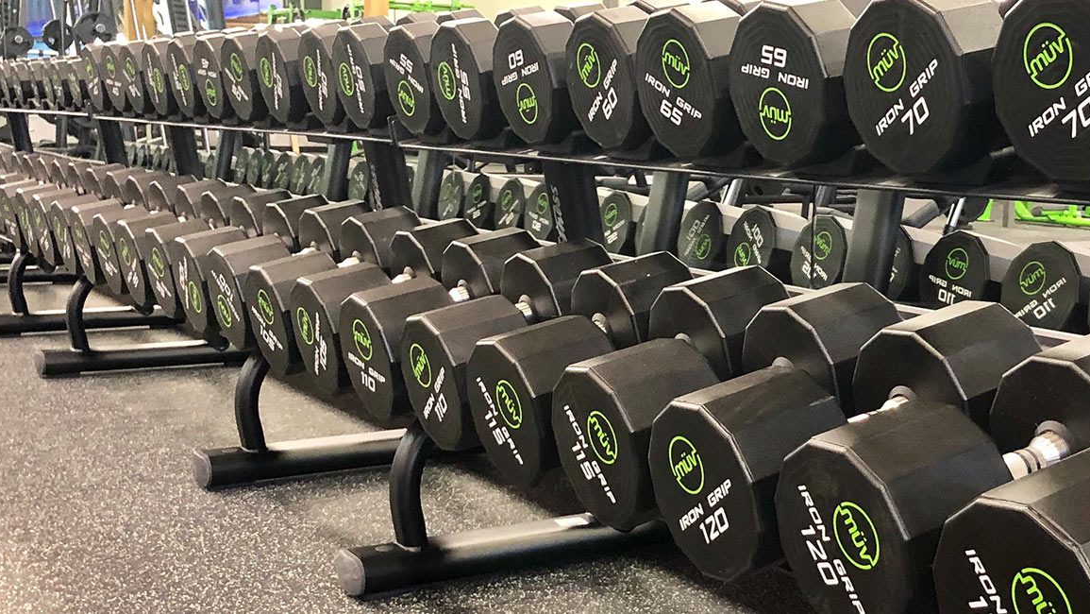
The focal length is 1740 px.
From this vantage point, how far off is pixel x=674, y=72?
187.7 centimeters
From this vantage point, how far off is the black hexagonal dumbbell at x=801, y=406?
178.3 centimeters
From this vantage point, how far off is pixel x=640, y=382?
190.4 centimeters
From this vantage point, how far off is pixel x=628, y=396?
188.3 centimeters
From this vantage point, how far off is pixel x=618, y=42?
197.0 centimeters
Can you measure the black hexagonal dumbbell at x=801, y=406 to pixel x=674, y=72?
39.1 centimeters
